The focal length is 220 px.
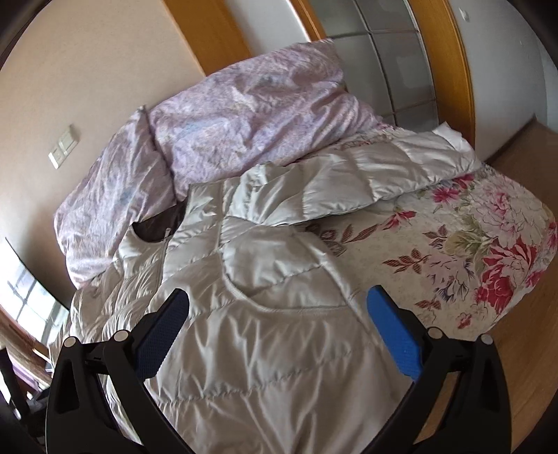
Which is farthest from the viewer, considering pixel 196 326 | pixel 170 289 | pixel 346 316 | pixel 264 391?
pixel 170 289

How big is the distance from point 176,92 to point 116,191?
0.348 m

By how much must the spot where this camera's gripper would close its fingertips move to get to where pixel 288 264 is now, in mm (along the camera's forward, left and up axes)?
(77, -9, 0)

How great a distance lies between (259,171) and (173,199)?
28.9 centimetres

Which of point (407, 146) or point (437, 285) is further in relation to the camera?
point (407, 146)

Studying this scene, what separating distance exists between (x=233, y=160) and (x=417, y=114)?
122.7cm

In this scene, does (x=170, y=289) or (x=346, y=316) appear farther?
(x=170, y=289)

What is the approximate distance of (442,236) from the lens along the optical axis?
0.184 metres

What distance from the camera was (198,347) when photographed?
16.3cm

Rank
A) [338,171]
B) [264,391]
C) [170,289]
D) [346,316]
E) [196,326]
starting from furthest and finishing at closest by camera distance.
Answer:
[338,171]
[170,289]
[196,326]
[346,316]
[264,391]

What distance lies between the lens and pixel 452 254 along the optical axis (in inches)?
6.44

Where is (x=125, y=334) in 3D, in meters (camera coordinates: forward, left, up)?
(0.061, 0.061, -0.043)

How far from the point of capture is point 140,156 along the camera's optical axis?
0.466 meters

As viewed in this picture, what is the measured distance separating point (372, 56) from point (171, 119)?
103.6cm

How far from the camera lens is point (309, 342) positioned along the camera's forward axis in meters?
0.135

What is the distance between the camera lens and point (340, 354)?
0.387 feet

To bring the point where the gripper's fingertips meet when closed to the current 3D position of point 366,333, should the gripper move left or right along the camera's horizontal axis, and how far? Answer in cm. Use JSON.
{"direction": "right", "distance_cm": 5.9}

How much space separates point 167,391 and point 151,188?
490 mm

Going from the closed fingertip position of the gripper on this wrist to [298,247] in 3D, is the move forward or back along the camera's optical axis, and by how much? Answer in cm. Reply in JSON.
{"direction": "forward", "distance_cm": 9.1}

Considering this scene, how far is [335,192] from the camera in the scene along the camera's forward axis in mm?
251

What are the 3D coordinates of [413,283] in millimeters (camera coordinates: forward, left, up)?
(166, -126, -53)

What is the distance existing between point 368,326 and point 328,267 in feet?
0.226

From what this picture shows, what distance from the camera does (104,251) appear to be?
19.76 inches

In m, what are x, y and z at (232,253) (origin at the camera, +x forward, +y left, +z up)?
(0.255, 0.055, -0.032)

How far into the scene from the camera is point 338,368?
111 millimetres

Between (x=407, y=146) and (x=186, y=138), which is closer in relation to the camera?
(x=407, y=146)

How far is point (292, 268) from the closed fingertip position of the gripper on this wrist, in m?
0.073
